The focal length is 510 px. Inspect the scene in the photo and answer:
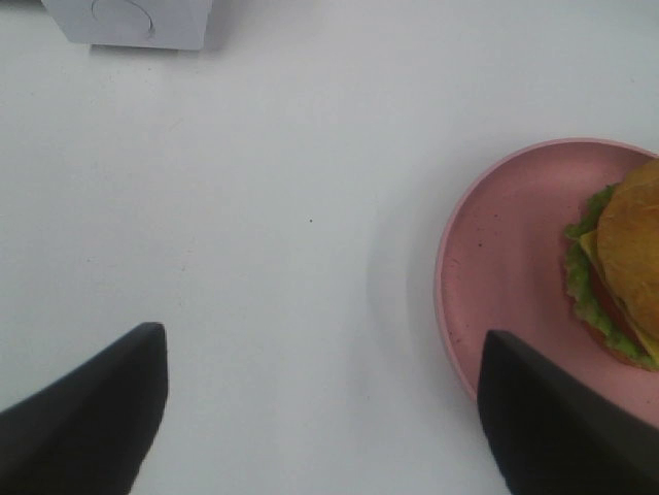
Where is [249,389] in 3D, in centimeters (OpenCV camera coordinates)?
(-4.5, 8.9, 28.9)

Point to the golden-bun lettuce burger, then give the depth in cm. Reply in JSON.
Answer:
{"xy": [625, 261], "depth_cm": 25.6}

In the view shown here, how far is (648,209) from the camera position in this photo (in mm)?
254

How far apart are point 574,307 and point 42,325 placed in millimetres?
304

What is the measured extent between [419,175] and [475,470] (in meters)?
0.17

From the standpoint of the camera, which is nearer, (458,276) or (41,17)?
(458,276)

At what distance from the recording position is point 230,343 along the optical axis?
11.67 inches

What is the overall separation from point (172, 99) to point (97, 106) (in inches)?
1.97

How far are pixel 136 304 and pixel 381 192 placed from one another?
6.40 inches

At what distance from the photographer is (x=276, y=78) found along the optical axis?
36.0 cm

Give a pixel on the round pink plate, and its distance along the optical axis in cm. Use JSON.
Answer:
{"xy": [492, 270], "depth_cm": 31.1}

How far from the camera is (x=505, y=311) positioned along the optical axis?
30.5cm

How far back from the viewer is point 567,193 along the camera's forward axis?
0.33 meters

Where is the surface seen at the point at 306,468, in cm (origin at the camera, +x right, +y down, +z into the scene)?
(-1.2, 12.7, 27.4)

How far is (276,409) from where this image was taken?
0.28m

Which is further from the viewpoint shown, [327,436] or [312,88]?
[312,88]

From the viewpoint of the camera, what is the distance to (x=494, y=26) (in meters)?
0.37

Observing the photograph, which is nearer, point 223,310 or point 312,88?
point 223,310

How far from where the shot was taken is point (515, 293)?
30.9 centimetres
